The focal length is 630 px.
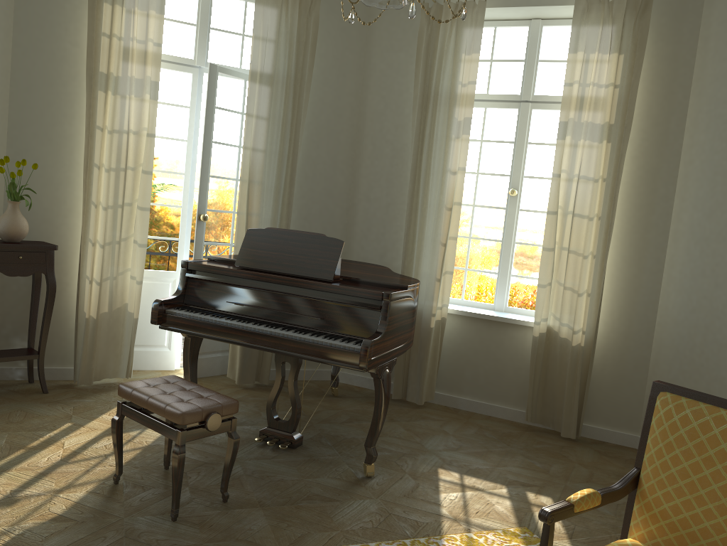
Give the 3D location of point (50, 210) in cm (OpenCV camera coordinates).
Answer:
(-245, -49, 493)

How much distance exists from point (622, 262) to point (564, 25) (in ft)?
6.78

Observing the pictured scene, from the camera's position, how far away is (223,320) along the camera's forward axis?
388 centimetres

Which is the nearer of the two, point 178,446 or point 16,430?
point 178,446

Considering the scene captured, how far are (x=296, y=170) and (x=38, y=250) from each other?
208 cm

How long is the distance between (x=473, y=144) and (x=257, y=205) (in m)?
2.01

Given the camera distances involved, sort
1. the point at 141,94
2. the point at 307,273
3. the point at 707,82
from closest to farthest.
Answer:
the point at 307,273
the point at 707,82
the point at 141,94

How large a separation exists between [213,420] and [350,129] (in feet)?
11.1

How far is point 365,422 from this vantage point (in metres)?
4.85

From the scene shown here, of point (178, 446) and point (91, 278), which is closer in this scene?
point (178, 446)

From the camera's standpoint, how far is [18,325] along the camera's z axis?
4946 mm

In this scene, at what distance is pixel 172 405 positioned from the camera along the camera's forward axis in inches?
121

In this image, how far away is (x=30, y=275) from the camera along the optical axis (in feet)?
16.2

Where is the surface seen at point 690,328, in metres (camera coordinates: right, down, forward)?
(2.37, 0.40, 4.56)

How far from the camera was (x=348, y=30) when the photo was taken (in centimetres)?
562

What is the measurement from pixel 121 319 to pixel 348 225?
83.9 inches

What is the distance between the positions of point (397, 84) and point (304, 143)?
974mm

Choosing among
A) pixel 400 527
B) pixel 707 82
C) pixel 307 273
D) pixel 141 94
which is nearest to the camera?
pixel 400 527

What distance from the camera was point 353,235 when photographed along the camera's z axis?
5.83 m

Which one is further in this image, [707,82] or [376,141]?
[376,141]

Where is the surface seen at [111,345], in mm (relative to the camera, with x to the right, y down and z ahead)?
(-2045, 590, 5101)

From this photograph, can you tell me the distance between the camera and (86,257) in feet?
16.2

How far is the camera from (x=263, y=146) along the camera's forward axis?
5279 mm
